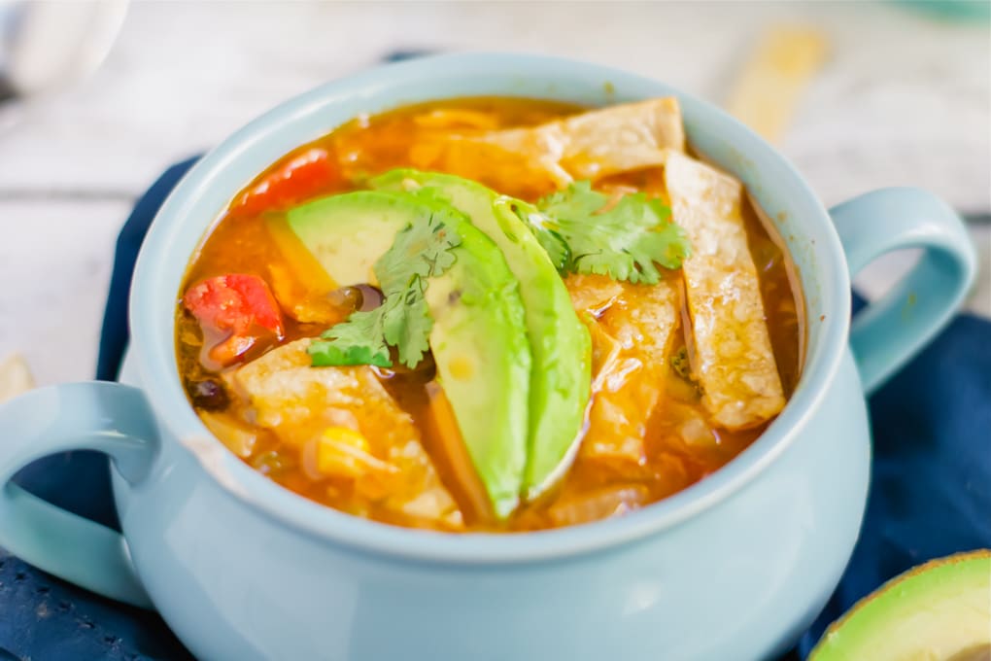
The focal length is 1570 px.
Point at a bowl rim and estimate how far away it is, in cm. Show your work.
Location: (461, 543)
Edges: (130, 320), (838, 360)
Span in pixels = √((838 - 130)² + (360 - 320)²) = 709 px
True span ≈ 11.1 cm
Distance = focal length × true span / span in pixels = 1570 × 11.1 / 709 = 24.6 cm
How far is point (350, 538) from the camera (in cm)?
22.7
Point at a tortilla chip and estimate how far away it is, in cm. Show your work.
Location: (723, 297)
Edges: (693, 158), (748, 426)
Span in pixels = √((748 - 693)² + (426 - 158)²) = 274 px
True span ≈ 4.8 cm
Distance = focal length × true span / span in pixels = 1570 × 4.8 / 274 = 27.5 cm
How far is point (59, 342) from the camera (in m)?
0.374
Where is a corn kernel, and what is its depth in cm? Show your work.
Location: (346, 454)
Edges: (317, 445), (389, 467)
Span in pixels = √((389 - 317)² + (467 - 445)²) = 75 px
True span ≈ 1.2 cm
Distance = focal length × true span / span in pixels = 1570 × 1.2 / 75 = 25.1 cm
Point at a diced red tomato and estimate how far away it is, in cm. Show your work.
Location: (290, 184)
Edges: (231, 212), (334, 161)
Span in pixels = √((334 - 231)² + (212 - 161)²) = 115 px
True span ≈ 2.2 cm
Distance = focal length × true span / span in pixels = 1570 × 2.2 / 115 = 30.0 cm
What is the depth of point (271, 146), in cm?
29.7
